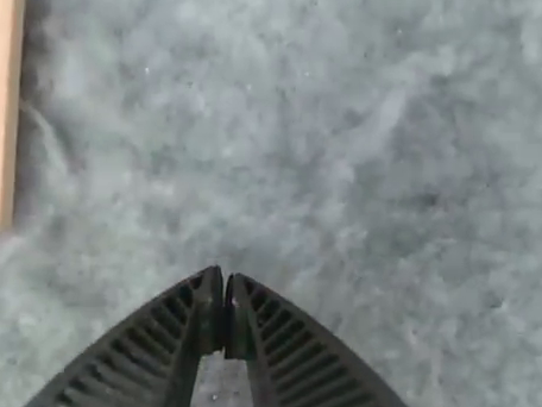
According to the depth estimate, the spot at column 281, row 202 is 13.8 centimeters from the camera.
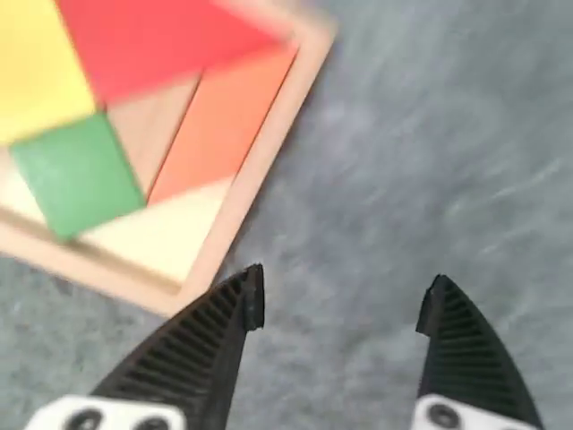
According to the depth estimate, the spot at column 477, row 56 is 16.8 centimeters from the camera.
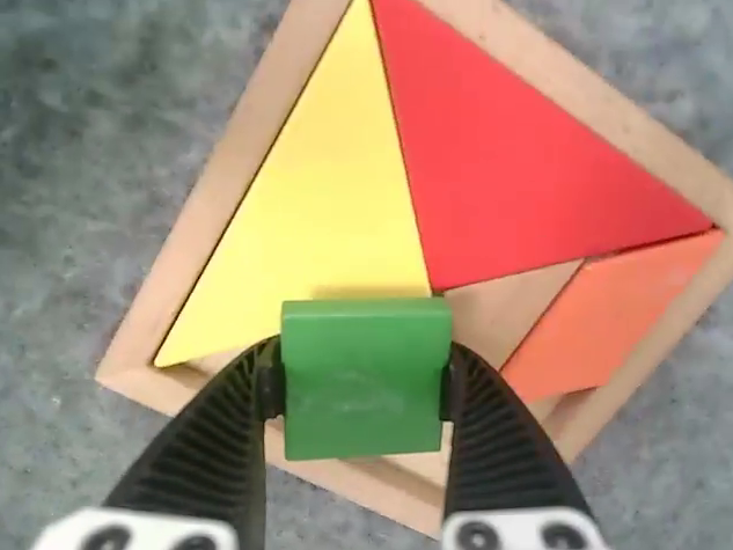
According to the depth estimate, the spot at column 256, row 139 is 12.4 centimeters from the camera.
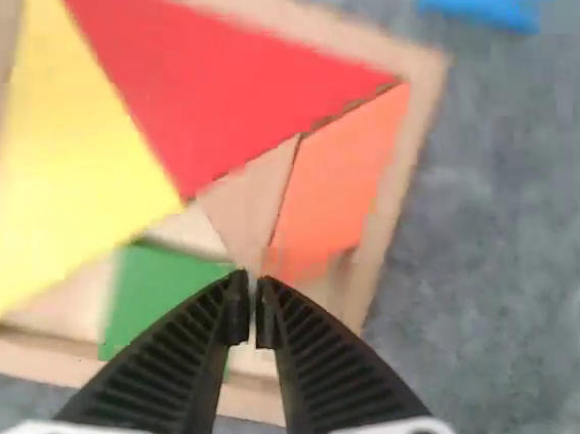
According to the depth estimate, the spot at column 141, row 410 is 8.2 centimeters from the camera.
